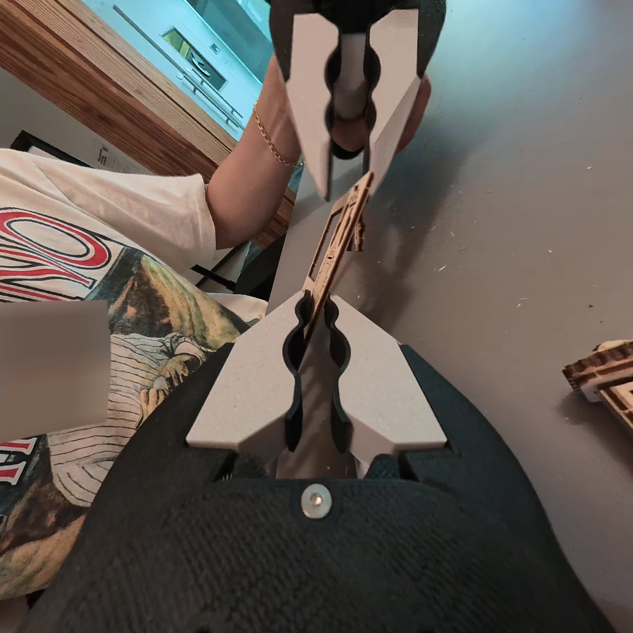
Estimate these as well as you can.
How far do you reckon the surface at <250, 18> is from the surface at <150, 586> in centimetres?
Answer: 585.6 centimetres
How far do you reckon the surface at <468, 18> is from the surface at <503, 65> in centimetres?
Answer: 13.5 centimetres
How far do you reckon the surface at <631, 147> is from the surface at <479, 32> in centimetres?
Answer: 22.4 centimetres
Is the surface at <503, 65> nearer to the camera than the surface at <479, 32>, or the other way round?
Answer: the surface at <503, 65>
Need the camera-distance difference: the surface at <250, 18> minus the surface at <631, 147>. (in centimetres)
Answer: 373.6 centimetres
depth from camera for the surface at <150, 586>
(in centimetres)
Answer: 4.0 centimetres
